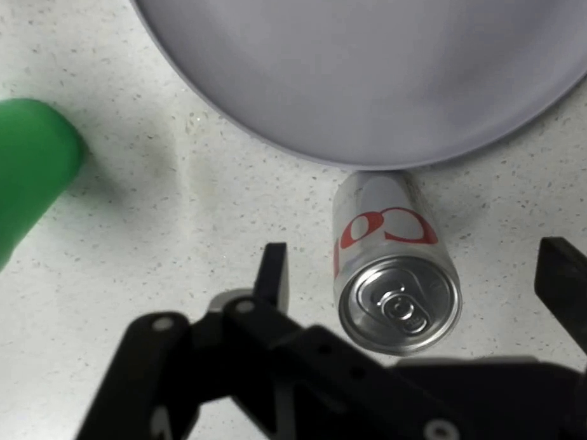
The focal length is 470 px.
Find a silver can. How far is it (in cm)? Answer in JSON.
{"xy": [396, 283], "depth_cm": 18.6}
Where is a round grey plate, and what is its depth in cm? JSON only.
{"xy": [379, 75], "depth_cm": 24.9}
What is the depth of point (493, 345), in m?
0.333
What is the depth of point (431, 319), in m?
0.191
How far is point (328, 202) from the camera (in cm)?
28.6
